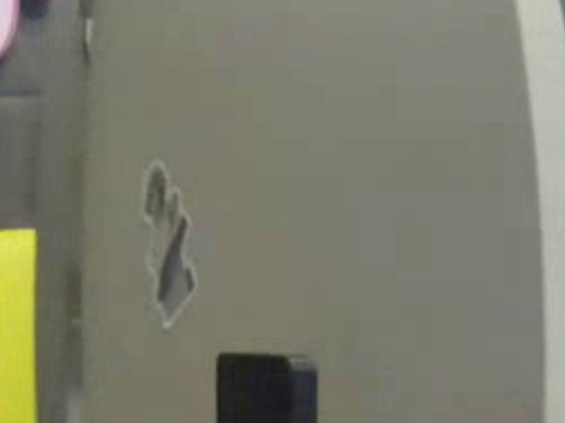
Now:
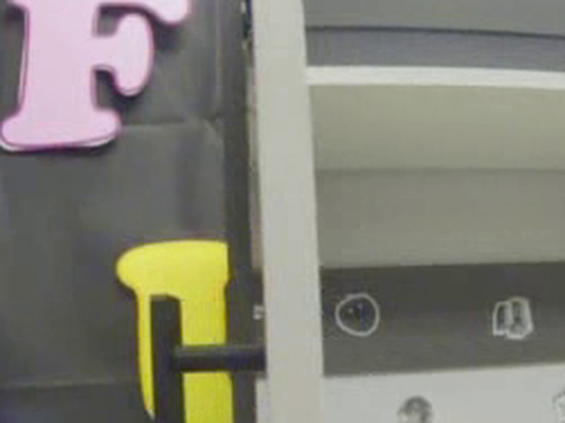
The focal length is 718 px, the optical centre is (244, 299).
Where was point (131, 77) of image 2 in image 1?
out of view
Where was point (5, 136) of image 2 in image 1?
out of view
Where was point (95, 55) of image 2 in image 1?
out of view
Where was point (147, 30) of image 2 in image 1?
out of view
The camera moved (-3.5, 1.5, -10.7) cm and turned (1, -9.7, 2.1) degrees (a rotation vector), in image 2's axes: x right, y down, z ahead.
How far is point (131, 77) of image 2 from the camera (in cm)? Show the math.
Match in image 1: out of view, so can't triangulate
Estimated depth ≈ 99.4 cm
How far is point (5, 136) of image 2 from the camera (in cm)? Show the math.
Match in image 1: out of view, so can't triangulate
Estimated depth ≈ 96.9 cm
